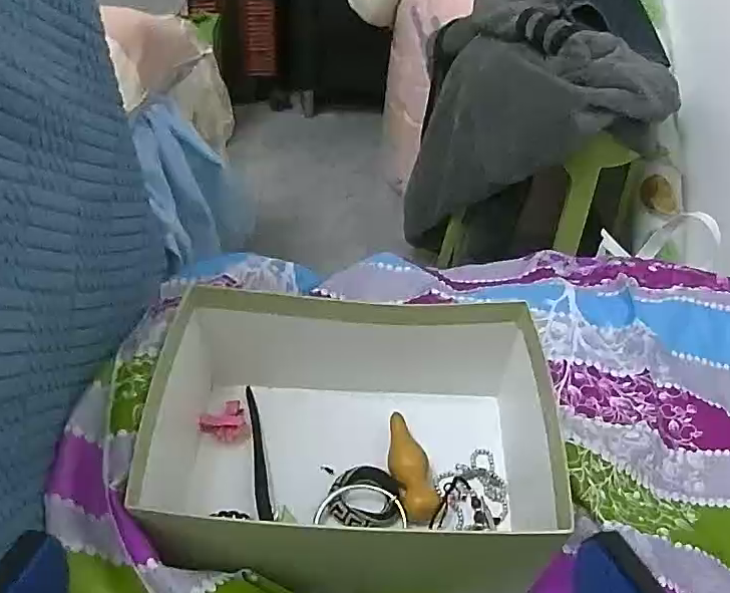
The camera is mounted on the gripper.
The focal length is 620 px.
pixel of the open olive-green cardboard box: (355, 564)
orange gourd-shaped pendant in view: yes
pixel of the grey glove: no grey glove in this image
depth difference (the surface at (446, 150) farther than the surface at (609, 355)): 20.0 in
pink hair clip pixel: (225, 420)
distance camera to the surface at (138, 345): 15.2 in
